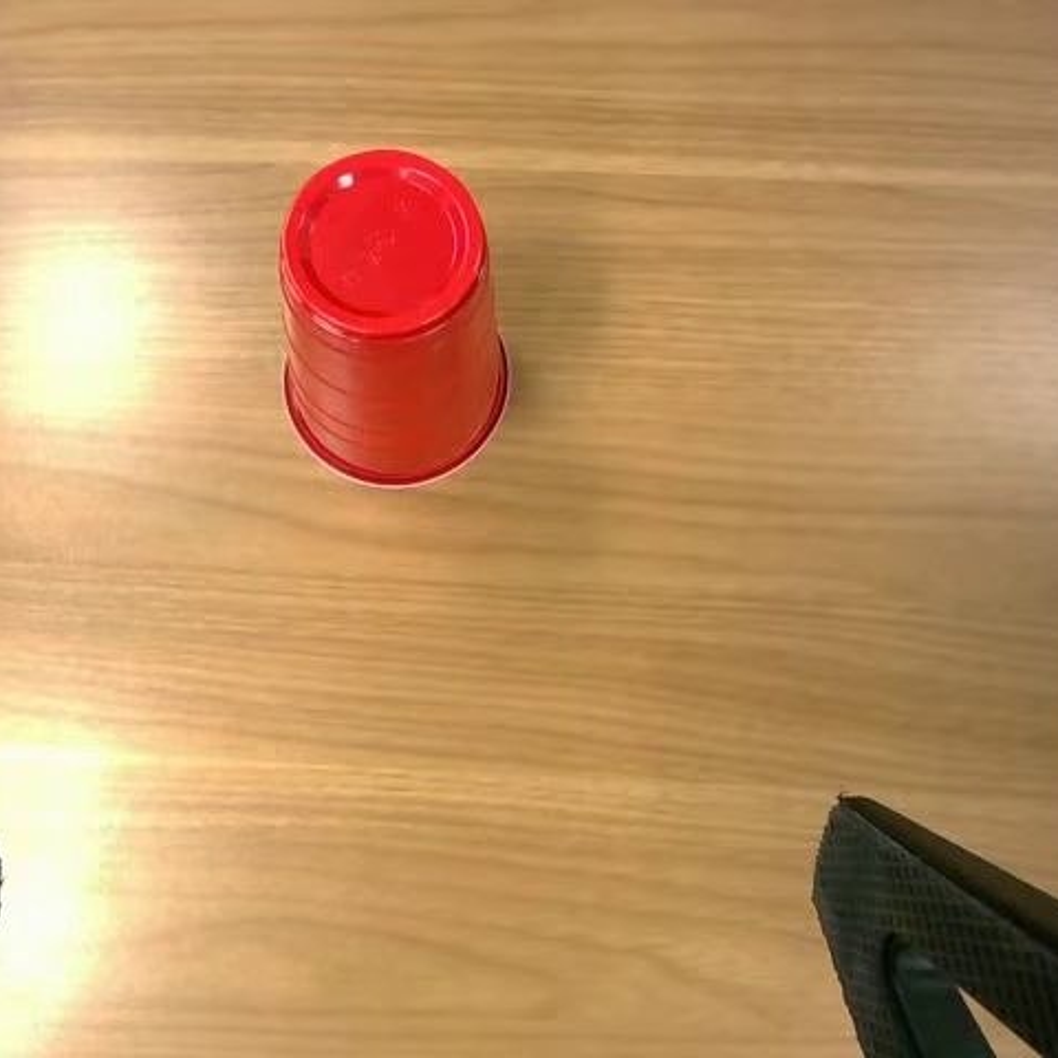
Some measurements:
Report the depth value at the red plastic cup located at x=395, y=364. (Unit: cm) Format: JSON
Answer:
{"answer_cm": 26.6}
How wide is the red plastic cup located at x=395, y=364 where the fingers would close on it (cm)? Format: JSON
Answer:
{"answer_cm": 6.6}
